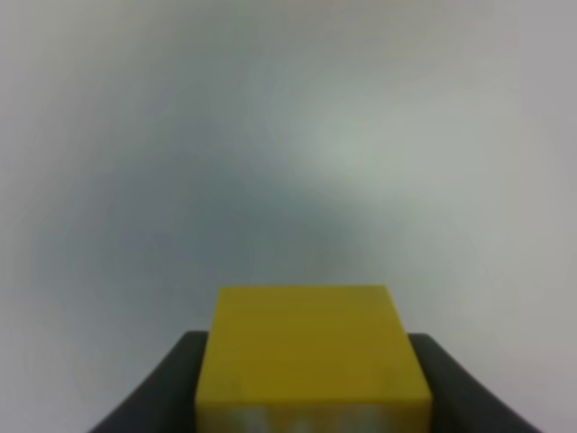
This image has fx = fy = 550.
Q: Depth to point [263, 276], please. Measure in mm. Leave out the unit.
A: 223
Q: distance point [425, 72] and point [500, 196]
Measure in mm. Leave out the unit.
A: 57
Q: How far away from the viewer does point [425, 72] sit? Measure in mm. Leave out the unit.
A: 207
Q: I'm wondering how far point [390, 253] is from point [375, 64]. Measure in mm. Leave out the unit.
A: 74
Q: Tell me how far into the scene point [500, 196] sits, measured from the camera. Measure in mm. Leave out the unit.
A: 217
